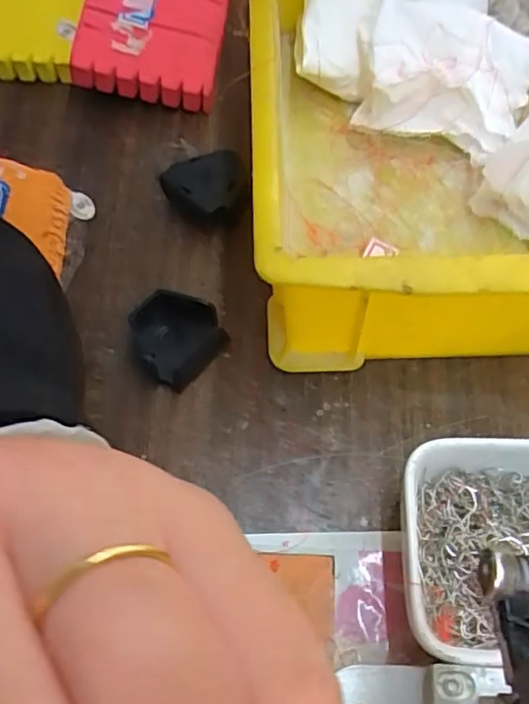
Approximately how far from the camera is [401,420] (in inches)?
10.19

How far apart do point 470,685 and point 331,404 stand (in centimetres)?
12.9

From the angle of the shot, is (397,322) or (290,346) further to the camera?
(290,346)

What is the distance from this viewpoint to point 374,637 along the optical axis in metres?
0.206

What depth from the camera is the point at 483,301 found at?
212 mm

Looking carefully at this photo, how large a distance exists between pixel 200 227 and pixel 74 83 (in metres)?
0.113

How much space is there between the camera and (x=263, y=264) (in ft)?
0.689

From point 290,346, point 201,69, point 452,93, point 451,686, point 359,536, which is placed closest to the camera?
point 451,686

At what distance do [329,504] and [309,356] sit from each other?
0.066m

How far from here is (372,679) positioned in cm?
18.2

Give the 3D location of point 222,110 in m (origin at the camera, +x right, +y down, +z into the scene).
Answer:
(-0.021, -0.127, 0.363)

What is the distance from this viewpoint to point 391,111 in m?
0.320

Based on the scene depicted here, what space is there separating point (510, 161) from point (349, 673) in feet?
0.757

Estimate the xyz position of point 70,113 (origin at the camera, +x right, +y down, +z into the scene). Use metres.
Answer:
(-0.104, -0.124, 0.366)

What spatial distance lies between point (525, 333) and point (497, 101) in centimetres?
13.4

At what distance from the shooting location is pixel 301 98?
0.354m

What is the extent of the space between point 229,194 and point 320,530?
0.548ft

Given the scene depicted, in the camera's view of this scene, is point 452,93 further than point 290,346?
Yes

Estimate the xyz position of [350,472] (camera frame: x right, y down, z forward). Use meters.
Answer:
(0.037, 0.054, 0.246)

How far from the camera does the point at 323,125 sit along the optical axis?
0.344 metres

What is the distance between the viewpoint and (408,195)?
319 millimetres

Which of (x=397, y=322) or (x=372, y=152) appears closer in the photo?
(x=397, y=322)

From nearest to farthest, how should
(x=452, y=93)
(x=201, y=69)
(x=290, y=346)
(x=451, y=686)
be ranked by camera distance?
(x=451, y=686) → (x=290, y=346) → (x=452, y=93) → (x=201, y=69)
